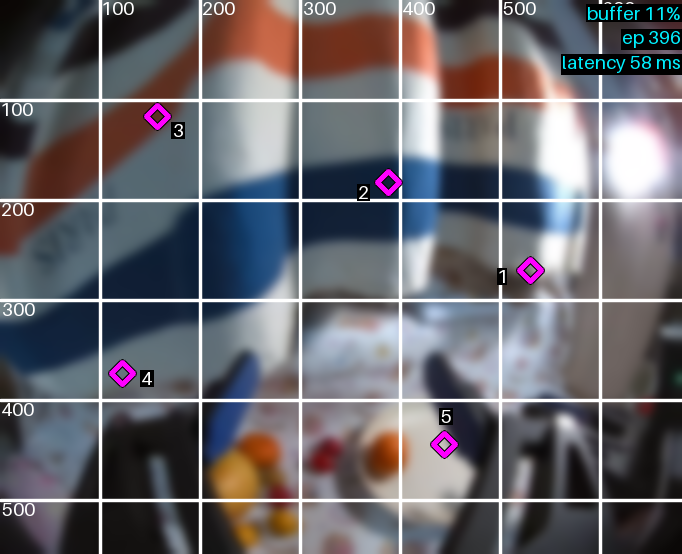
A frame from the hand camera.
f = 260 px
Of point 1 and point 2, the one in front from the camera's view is point 2.
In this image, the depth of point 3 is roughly 12 centimetres.
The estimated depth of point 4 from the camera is 16 centimetres.
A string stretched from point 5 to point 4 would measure 36 centimetres.
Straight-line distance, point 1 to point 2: 20 centimetres.
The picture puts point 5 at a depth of 26 centimetres.
